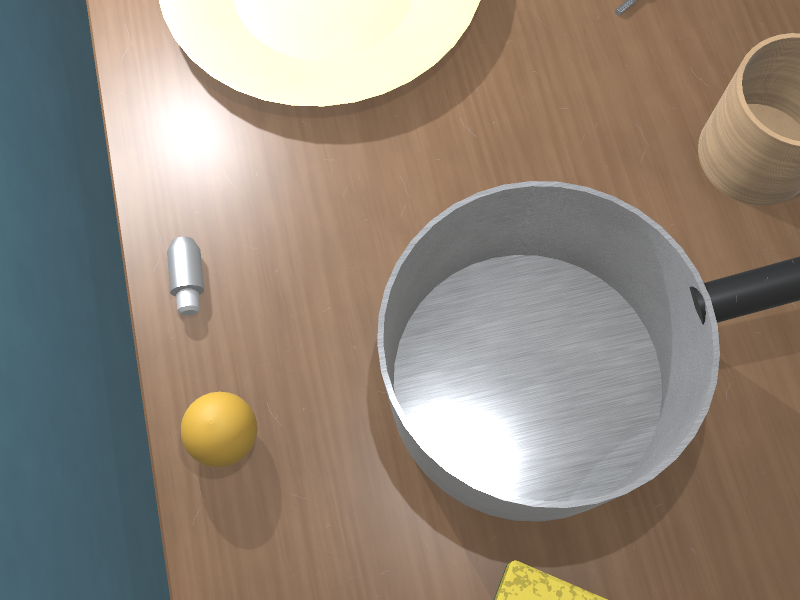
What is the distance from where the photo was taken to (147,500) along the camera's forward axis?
1.035 meters

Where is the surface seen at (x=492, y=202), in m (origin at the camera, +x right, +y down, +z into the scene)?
(0.050, -0.053, 0.486)

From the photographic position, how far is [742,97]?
512mm

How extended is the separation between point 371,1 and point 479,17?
76 millimetres

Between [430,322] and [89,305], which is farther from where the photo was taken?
[89,305]

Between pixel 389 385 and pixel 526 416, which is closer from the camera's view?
pixel 389 385

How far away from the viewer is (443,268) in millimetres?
538

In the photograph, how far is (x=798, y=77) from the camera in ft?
1.828

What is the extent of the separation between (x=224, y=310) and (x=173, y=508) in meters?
0.122

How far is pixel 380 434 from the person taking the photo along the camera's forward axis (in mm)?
531

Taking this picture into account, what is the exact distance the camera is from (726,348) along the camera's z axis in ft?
1.784

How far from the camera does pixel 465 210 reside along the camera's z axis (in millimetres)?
482

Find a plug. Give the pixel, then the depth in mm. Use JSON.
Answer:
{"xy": [185, 274], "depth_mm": 546}

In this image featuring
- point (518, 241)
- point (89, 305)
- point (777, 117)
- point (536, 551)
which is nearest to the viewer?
point (536, 551)

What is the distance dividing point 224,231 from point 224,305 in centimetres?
5.0

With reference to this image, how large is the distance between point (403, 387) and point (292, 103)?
196 millimetres

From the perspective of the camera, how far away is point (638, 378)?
0.535 meters

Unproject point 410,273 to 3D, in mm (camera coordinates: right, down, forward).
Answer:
(6, -14, 491)
